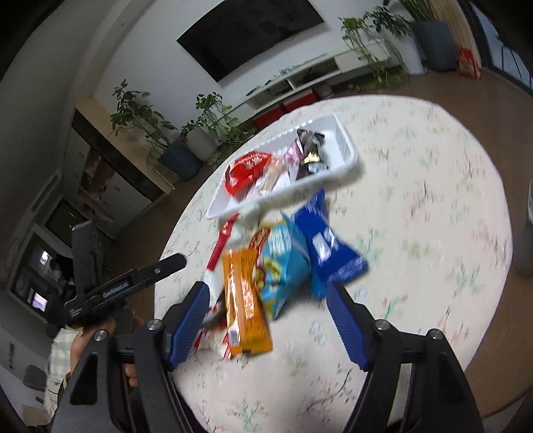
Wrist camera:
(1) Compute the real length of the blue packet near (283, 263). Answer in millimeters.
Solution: 72 millimeters, roughly.
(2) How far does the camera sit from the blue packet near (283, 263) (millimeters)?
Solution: Looks like 171 millimeters.
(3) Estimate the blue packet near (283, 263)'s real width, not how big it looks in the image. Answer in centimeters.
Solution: Around 4.8 centimeters across.
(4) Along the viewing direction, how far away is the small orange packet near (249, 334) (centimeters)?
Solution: About 18.5 centimeters.
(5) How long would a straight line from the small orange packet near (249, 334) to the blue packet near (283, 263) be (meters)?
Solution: approx 0.083 meters
